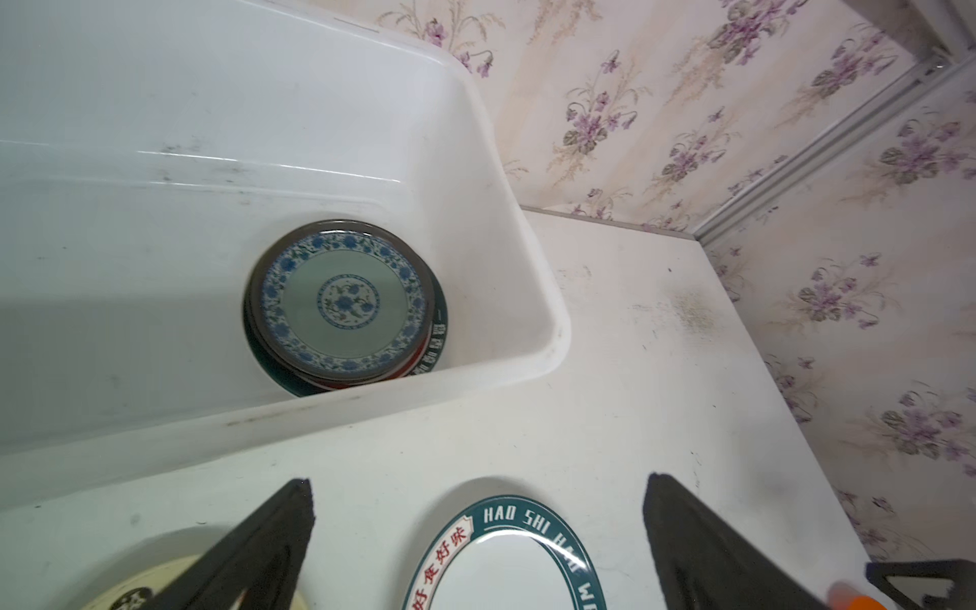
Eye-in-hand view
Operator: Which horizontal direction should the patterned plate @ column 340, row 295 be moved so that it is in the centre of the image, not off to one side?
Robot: Right
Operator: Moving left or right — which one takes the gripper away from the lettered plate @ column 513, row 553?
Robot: Left
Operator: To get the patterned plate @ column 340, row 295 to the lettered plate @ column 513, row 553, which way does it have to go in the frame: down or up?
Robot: Down
